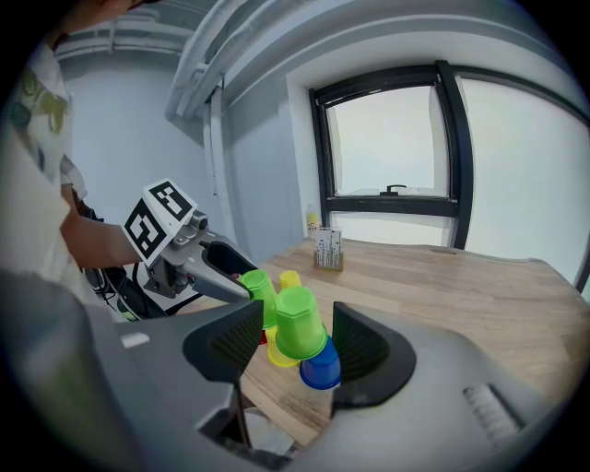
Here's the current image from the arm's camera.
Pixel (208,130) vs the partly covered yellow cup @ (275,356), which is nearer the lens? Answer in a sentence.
Comparing pixel (208,130) with the partly covered yellow cup @ (275,356), the nearer to the camera is the partly covered yellow cup @ (275,356).

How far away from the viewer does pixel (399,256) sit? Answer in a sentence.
Measured from the camera, pixel (399,256) is 46.3 centimetres away.

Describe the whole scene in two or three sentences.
A gripper with black ridged jaws reaches over a wooden table where green, yellow and blue plastic cups are grouped together. On the left, a person stands beside a second gripper carrying black-and-white square markers. Behind the table are pale walls, pipes and a large window with a black frame.

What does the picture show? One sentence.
It shows a gripper's view of colourful plastic cups at a wooden table, with a person and another gripper on the left and a window behind.

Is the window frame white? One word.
Black

